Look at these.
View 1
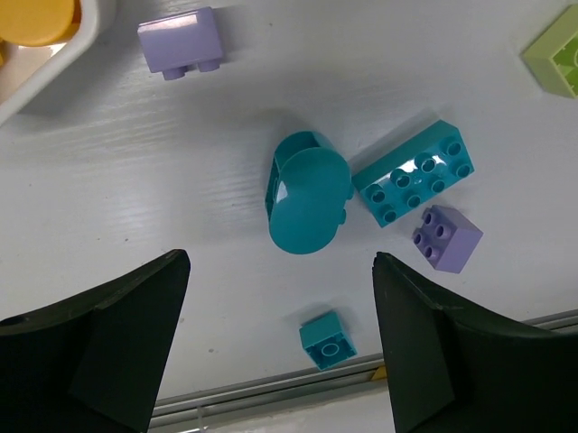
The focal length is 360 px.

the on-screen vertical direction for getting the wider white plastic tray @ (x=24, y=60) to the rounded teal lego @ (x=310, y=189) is down
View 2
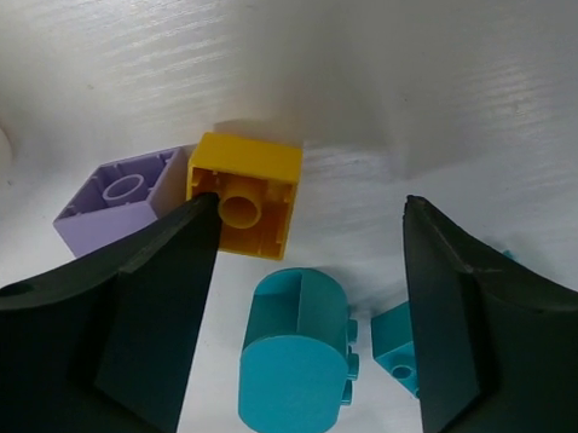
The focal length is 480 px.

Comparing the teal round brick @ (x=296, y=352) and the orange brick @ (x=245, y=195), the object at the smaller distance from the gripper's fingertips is the orange brick.
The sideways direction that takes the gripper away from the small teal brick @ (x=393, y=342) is left.
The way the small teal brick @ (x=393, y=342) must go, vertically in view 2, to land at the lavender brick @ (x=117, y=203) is up.
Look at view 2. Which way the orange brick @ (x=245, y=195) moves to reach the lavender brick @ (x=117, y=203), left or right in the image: left.
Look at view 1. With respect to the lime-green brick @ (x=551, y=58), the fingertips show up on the left side of the frame.
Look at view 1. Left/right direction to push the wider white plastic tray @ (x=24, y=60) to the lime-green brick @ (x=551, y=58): right.
